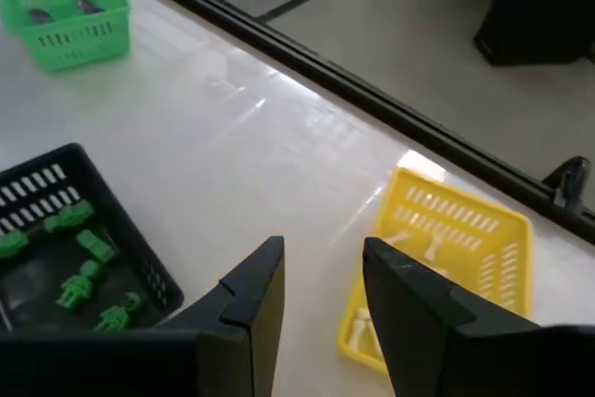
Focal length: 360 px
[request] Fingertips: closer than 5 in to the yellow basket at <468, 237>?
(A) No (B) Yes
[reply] A
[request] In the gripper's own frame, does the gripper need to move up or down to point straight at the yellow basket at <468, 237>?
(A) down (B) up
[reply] A
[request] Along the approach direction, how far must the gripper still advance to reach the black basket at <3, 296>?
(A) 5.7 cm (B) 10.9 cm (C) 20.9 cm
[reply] B
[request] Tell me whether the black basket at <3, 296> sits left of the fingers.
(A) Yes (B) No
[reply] A
